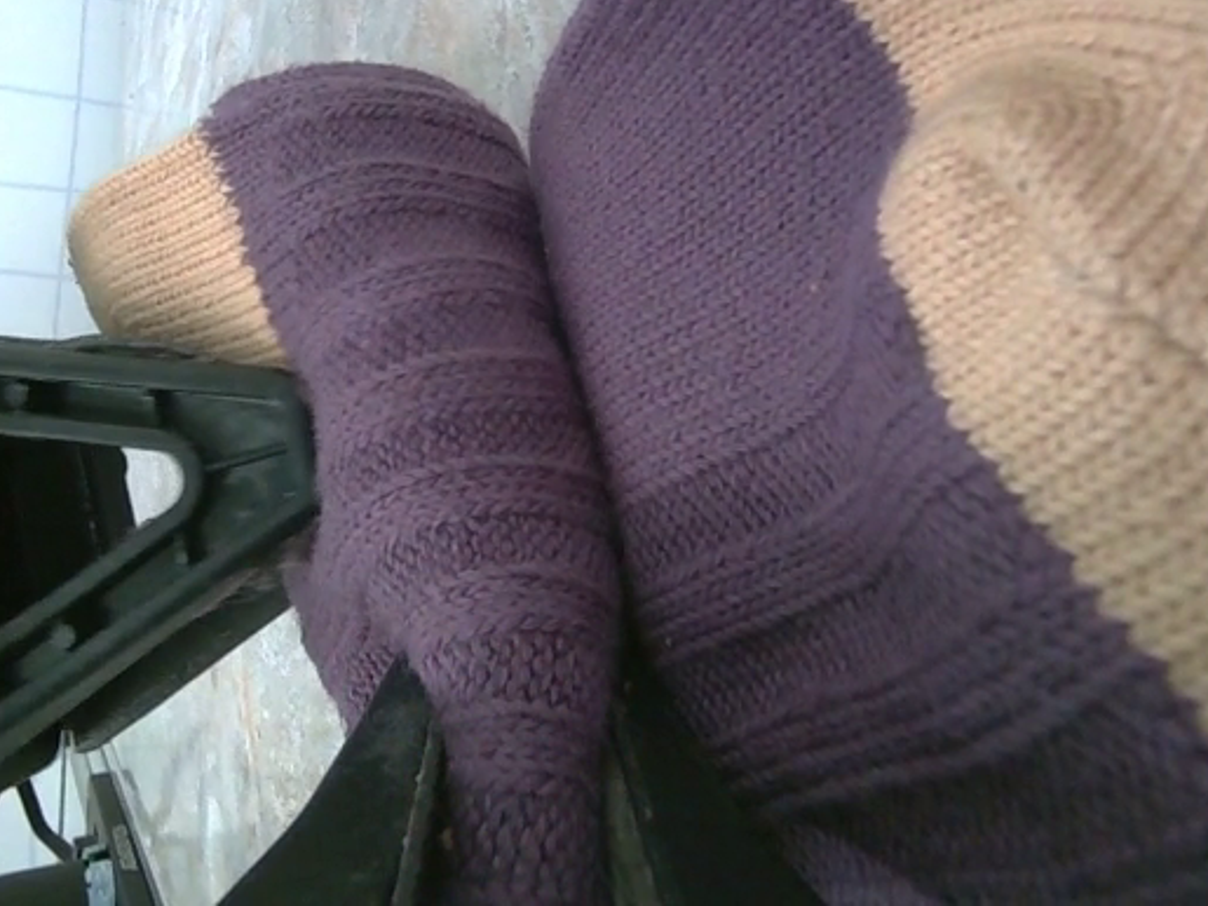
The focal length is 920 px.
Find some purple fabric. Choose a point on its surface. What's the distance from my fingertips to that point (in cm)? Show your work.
Where the fingertips would meet: at (521, 679), depth ≈ 9.5 cm
Purple fabric: at (381, 191), depth ≈ 9.6 cm
Forward = object depth − fingertip depth = 9.6 − 9.5 = 0.1 cm
Right of the fingertips ≈ -1.5 cm
Down from the fingertips ≈ -5.1 cm
Total distance = √(forward² + right² + down²) = √(0.1² + (-1.5)² + (-5.1)²) = 5.3 cm
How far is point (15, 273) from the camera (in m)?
0.65
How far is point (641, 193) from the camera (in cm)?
9.2
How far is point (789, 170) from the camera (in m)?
0.08
